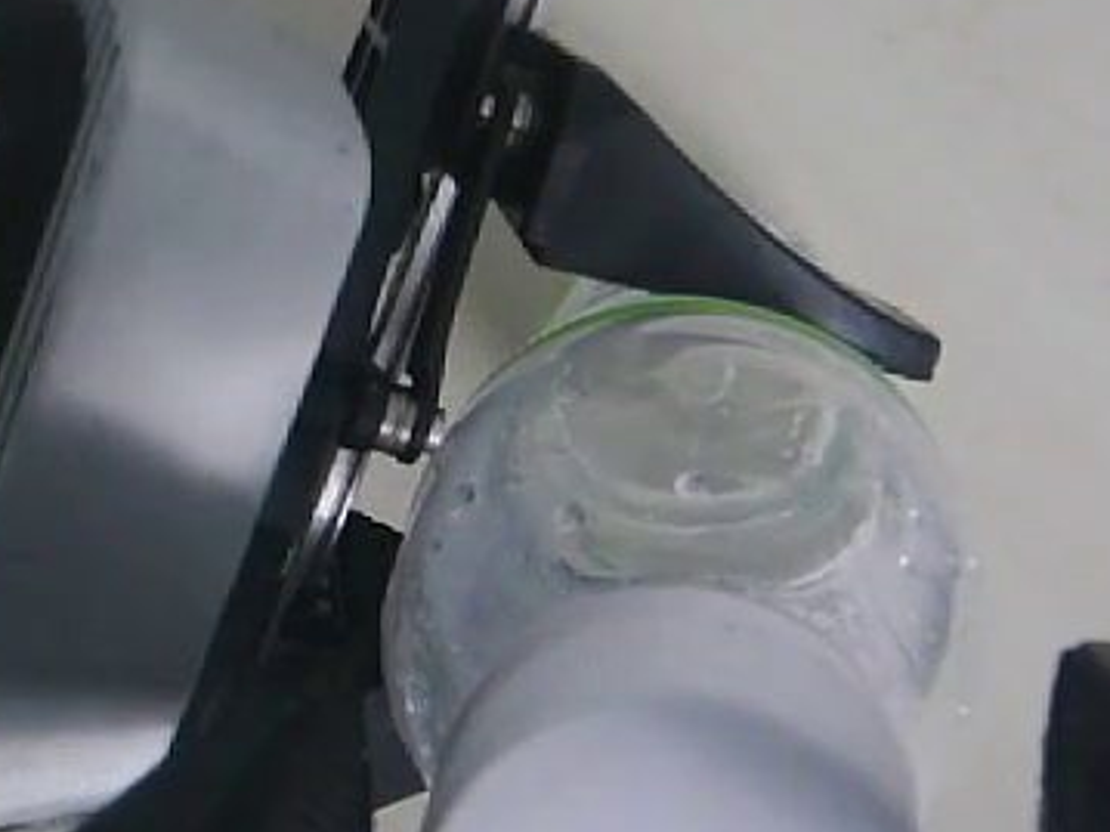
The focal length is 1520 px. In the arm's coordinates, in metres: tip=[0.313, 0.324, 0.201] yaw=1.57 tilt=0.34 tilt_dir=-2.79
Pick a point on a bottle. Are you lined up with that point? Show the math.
Bottle: pixel (681, 579)
Going straight down, the gripper lands at: (714, 763)
Gap right in the image ≈ -0.004 m
Gap up in the image ≈ 0.011 m
Image right, in the arm's axes = (cos(yaw), sin(yaw)) = (cos(1.57), sin(1.57)) = (0.001, 1.000)
Image up, in the arm's axes = (-sin(yaw), cos(yaw)) = (-1.000, 0.001)
Move = gap right * image right + gap up * image up = -0.004 * (0.001, 1.000) + 0.011 * (-1.000, 0.001) = (-0.011, -0.004) m
New position = tip + move = (0.313, 0.324) + (-0.011, -0.004) = (0.302, 0.320) m
Length of the move = sqrt((-0.011)^2 + (-0.004)^2) = 0.012 m
Lined up (within 0.02 m)? 0.012 < 0.02, so yes
